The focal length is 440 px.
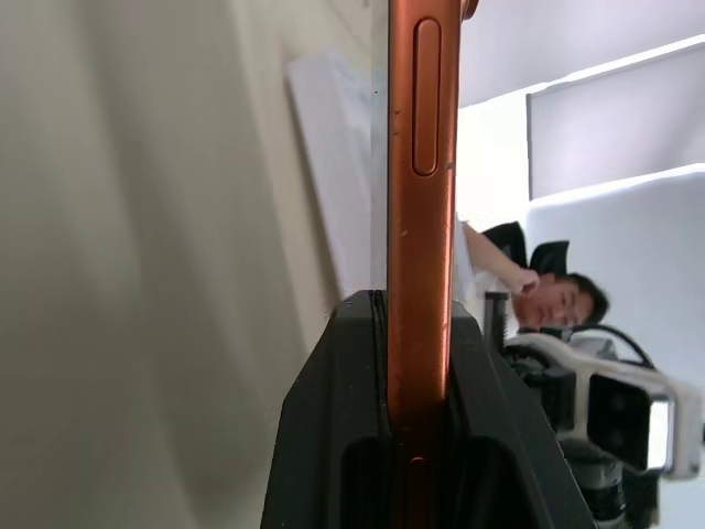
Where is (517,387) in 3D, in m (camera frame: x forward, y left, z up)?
(0.066, -0.025, -0.019)

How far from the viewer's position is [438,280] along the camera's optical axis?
6.2 centimetres

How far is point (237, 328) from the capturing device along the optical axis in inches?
5.21

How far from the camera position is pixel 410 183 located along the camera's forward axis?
6.3 cm

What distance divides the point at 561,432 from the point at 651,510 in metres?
0.053

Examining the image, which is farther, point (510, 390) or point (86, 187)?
point (86, 187)

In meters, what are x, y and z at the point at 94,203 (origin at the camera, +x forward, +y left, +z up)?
(0.097, 0.058, 0.014)

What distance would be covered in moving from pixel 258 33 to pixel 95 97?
10.4 cm

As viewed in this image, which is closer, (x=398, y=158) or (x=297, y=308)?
(x=398, y=158)

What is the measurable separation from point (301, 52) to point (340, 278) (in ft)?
0.384

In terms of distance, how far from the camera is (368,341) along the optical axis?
7.3 cm

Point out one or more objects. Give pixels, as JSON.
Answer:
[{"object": "person", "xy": [562, 299]}]

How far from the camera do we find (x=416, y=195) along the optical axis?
0.063 meters

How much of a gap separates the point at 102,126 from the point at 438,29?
8.3cm

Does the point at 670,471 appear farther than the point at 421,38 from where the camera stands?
Yes

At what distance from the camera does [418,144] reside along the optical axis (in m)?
0.062

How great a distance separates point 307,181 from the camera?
0.204 m

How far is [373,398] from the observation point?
0.202 feet
